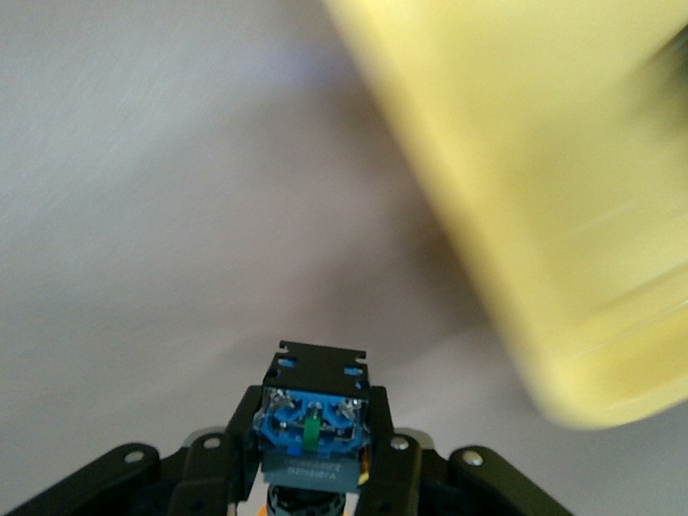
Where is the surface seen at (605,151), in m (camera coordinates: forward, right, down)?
(0.180, 0.113, -0.047)

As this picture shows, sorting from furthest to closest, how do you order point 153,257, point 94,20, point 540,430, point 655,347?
1. point 540,430
2. point 655,347
3. point 153,257
4. point 94,20

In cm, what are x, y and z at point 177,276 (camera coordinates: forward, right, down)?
(19.1, -7.8, 0.8)

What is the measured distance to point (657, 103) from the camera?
6.85 inches

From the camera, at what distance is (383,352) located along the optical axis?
0.211 metres

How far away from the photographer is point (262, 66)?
0.529ft

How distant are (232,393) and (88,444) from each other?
8.5 centimetres

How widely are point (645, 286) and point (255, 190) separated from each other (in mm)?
196

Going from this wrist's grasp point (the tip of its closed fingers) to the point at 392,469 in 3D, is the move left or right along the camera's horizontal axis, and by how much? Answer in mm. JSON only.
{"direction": "right", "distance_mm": 22}

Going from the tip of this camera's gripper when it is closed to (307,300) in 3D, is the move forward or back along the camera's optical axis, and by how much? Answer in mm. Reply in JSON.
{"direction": "forward", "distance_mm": 35}

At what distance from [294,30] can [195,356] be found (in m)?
0.154

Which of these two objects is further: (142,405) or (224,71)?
(142,405)

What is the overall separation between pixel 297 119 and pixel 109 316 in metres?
0.128

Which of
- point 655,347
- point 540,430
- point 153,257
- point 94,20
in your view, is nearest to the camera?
point 94,20

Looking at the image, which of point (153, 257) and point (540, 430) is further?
point (540, 430)

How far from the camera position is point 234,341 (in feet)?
0.672

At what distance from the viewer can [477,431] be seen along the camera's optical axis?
233mm

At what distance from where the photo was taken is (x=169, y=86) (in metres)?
0.163

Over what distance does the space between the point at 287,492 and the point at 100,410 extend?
0.136m

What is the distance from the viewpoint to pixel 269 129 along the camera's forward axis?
170 millimetres

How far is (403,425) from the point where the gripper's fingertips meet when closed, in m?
0.084

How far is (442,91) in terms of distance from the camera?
166mm

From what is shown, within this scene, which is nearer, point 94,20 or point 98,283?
point 94,20

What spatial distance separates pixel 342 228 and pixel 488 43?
0.310 ft

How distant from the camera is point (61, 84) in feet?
0.525

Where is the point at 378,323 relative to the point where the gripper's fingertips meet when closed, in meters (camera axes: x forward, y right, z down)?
(0.041, 0.027, -0.029)

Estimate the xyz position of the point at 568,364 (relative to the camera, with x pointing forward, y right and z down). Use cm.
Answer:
(21.1, 11.3, 5.4)
